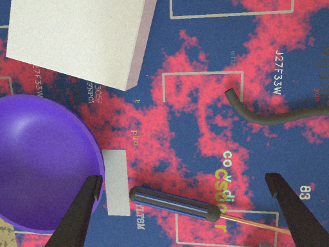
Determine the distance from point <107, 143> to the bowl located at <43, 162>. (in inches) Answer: 2.1 inches
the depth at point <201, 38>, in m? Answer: 0.183 metres
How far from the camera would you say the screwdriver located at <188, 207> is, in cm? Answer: 20.0 centimetres
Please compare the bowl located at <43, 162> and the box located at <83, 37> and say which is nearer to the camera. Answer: The box
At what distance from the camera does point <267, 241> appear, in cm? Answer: 21.2 centimetres
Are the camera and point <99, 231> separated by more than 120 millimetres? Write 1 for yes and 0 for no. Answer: 1
